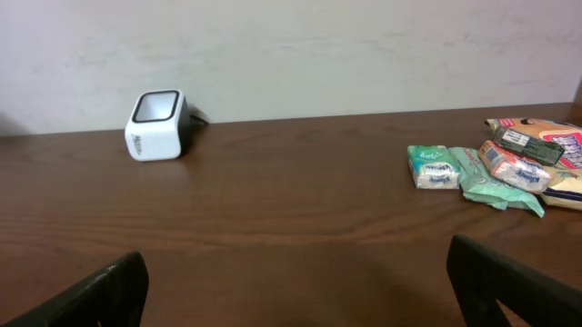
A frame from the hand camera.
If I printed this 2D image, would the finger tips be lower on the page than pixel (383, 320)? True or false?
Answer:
False.
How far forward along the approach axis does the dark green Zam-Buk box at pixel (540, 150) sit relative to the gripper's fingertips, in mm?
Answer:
250 millimeters.
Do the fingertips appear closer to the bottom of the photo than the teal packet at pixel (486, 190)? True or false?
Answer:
True.
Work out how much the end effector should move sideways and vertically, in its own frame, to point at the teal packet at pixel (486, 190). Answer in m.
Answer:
Right: 0.232 meters / down: 0.102 meters.
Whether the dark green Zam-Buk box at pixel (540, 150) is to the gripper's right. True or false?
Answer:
True.
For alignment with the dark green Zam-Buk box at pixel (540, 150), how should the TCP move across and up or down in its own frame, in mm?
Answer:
Right: 296 millimeters / down: 59 millimeters.
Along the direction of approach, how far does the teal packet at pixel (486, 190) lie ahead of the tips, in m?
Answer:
0.230 meters.
